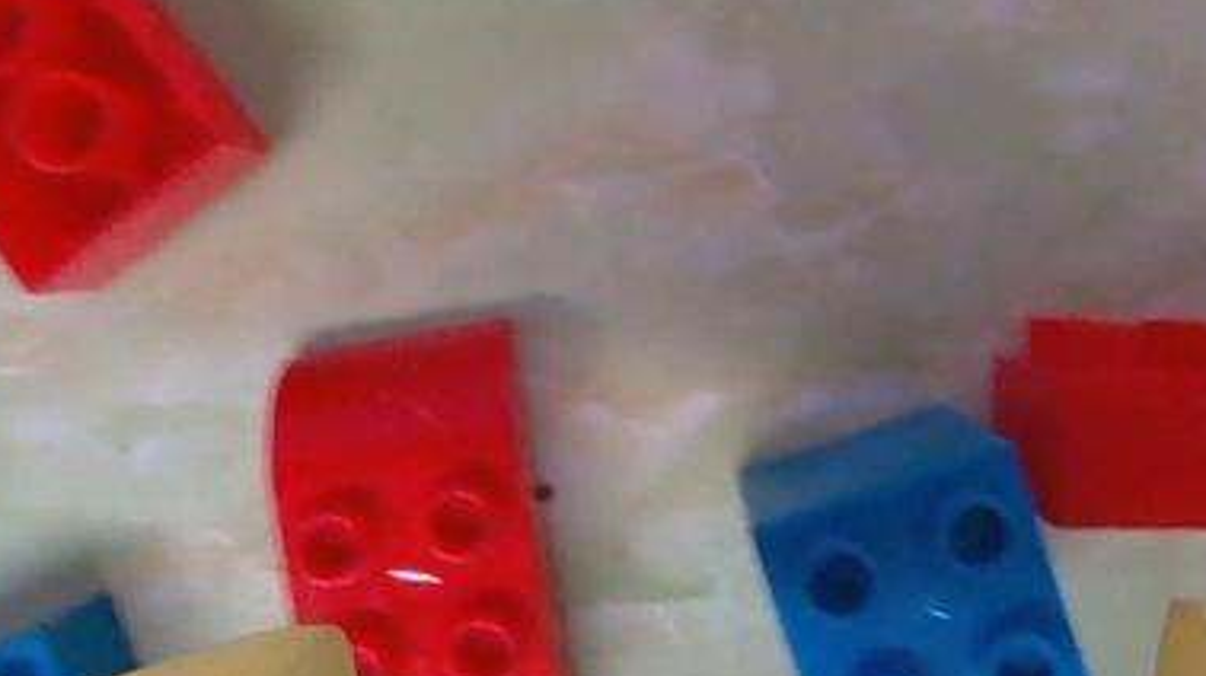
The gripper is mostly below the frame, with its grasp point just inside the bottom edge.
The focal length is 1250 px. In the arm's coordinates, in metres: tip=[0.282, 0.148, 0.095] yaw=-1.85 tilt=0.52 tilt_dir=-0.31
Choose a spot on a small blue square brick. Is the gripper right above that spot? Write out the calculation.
Small blue square brick: pixel (917, 591)
Going straight down, the gripper lands at: (747, 539)
Gap right in the picture ≈ 0.018 m
Gap up in the picture ≈ -0.006 m
Picture right, in the arm's axes = (cos(yaw), sin(yaw)) = (cos(-1.85), sin(-1.85)) = (-0.276, -0.961)
Picture up, in the arm's axes = (-sin(yaw), cos(yaw)) = (0.961, -0.276)
Move = gap right × picture right + gap up × picture up = 0.018 × (-0.276, -0.961) + (-0.006) × (0.961, -0.276) = (-0.011, -0.016) m
New position = tip + move = (0.282, 0.148) + (-0.011, -0.016) = (0.271, 0.132) m
Distance to move = √((-0.011)² + (-0.016)²) = 0.019 m
Lined up (within 0.02 m)? 0.019 < 0.02, so yes
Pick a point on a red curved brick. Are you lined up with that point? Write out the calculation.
Red curved brick: pixel (419, 553)
Going straight down, the gripper lands at: (747, 539)
Gap right in the picture ≈ -0.042 m
Gap up in the picture ≈ -0.004 m
Picture right, in the arm's axes = (cos(yaw), sin(yaw)) = (cos(-1.85), sin(-1.85)) = (-0.276, -0.961)
Picture up, in the arm's axes = (-sin(yaw), cos(yaw)) = (0.961, -0.276)
Move = gap right × picture right + gap up × picture up = -0.042 × (-0.276, -0.961) + (-0.004) × (0.961, -0.276) = (0.008, 0.041) m
New position = tip + move = (0.282, 0.148) + (0.008, 0.041) = (0.290, 0.189) m
Distance to move = √(0.008² + 0.041²) = 0.042 m
Lined up (within 0.02 m)? 0.042 ≥ 0.02, so no
